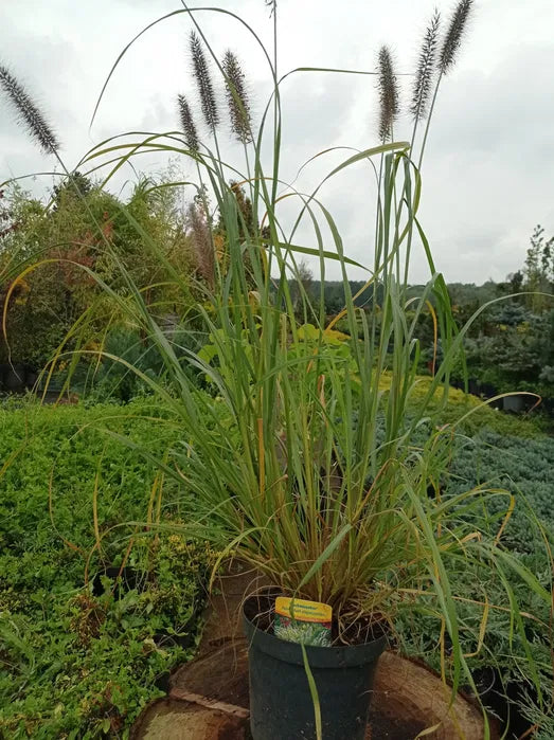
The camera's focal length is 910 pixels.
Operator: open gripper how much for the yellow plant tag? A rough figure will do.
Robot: approx. 8 cm
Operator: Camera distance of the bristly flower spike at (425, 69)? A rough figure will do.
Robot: approx. 123 cm
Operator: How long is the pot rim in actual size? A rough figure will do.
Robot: approx. 17 cm
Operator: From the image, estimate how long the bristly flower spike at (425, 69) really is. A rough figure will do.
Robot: approx. 15 cm
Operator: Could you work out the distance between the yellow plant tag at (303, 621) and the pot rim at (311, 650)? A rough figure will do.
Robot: approx. 4 cm
